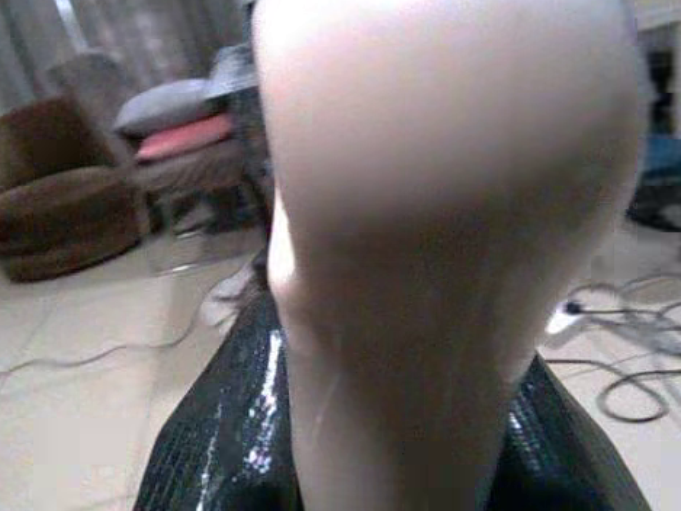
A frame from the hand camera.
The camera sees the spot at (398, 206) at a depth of 58 mm.
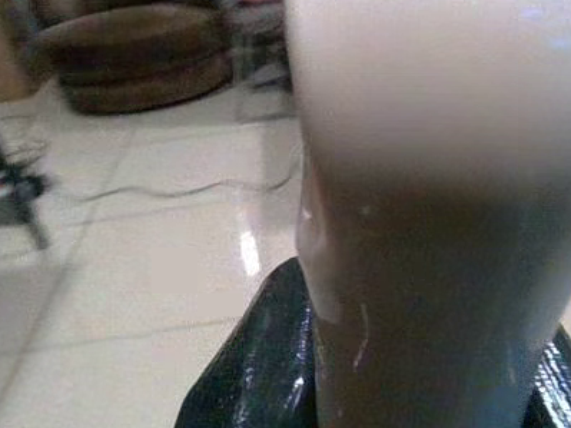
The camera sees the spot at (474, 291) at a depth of 57 mm.
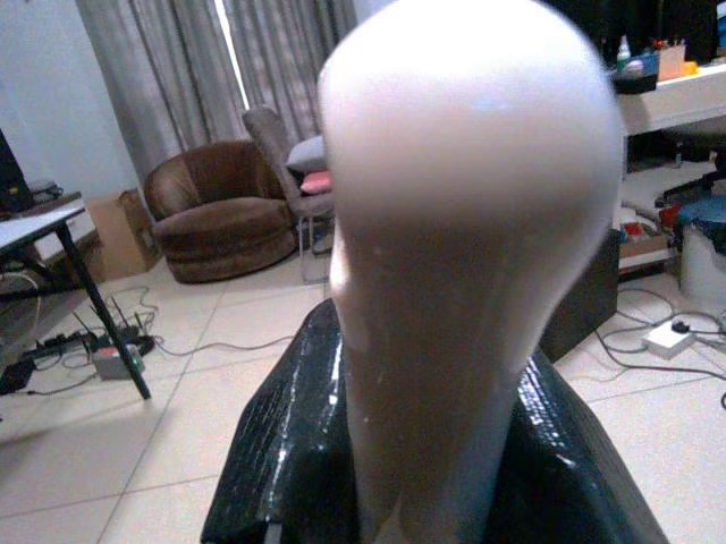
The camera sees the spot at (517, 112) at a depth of 46 mm.
